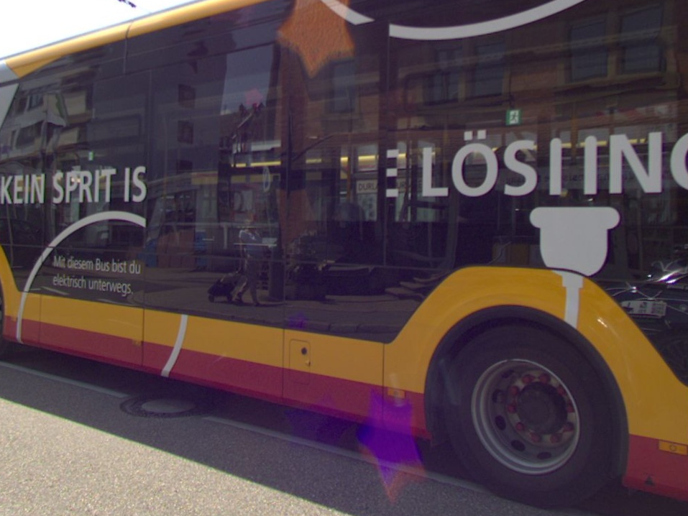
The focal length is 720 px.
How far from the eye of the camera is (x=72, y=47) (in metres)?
6.45

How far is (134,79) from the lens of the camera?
5858 mm

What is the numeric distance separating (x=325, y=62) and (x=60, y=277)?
3.37 m

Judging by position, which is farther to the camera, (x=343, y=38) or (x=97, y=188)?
(x=97, y=188)

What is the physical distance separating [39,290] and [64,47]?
228 centimetres

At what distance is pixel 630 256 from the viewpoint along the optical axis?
357 cm

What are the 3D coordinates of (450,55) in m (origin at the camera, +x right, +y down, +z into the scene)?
(0.63, -1.19, 4.33)

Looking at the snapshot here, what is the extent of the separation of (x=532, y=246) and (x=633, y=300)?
53 cm

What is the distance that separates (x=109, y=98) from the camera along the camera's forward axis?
20.2 ft

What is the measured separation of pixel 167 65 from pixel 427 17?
7.94 ft

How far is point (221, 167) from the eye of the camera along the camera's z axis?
28.5ft

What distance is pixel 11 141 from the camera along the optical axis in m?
8.50

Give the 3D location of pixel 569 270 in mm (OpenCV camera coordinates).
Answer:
(1119, 52, 3775)

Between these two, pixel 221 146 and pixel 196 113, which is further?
pixel 221 146

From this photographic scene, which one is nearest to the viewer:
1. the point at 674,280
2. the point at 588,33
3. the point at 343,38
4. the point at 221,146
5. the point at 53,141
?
the point at 674,280

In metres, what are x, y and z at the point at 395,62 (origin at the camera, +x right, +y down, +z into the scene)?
(0.31, -1.16, 4.36)

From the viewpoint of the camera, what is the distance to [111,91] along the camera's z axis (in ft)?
19.9

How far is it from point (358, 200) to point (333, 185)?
2.65 m

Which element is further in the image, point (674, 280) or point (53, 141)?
point (53, 141)

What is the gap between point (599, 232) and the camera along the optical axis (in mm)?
3675

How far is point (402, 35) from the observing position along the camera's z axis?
13.9 ft

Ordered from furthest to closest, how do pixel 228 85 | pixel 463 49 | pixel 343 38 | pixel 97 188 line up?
pixel 97 188
pixel 228 85
pixel 343 38
pixel 463 49

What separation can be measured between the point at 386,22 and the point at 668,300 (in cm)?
223
